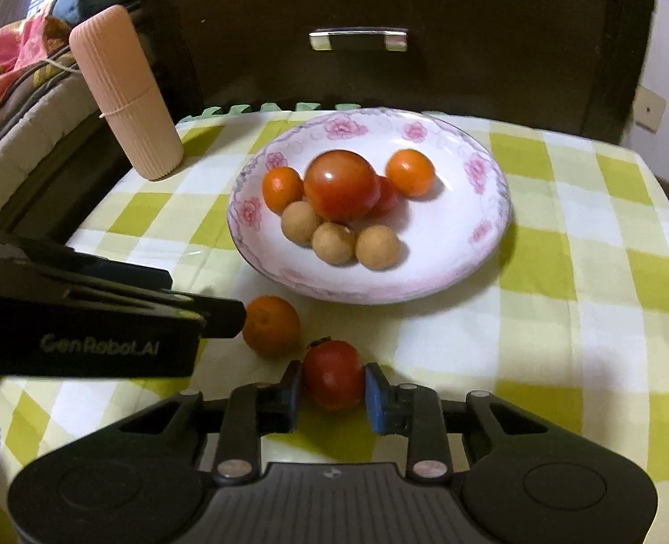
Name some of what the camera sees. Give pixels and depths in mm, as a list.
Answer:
- small red tomato (332, 373): 122 mm

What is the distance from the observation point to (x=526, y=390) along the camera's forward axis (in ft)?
0.48

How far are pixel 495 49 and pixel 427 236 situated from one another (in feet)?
0.64

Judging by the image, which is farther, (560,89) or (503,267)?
(560,89)

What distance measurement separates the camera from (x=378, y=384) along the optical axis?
10.9cm

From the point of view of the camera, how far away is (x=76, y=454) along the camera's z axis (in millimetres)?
47

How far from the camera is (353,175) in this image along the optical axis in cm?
17.0

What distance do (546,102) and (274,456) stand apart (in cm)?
35.3

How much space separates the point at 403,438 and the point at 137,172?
1.092ft

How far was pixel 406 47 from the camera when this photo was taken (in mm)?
252

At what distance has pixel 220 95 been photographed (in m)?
0.36

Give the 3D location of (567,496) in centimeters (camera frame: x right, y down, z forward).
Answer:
(4.3, 4.0, 3.8)

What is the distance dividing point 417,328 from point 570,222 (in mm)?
148

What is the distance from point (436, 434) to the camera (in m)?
0.07

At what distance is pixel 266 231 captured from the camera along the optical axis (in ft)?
0.70

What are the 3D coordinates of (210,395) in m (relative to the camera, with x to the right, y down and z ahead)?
(-0.069, 0.068, 0.168)

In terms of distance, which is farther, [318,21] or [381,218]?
[318,21]

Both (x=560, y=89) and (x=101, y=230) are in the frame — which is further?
(x=101, y=230)
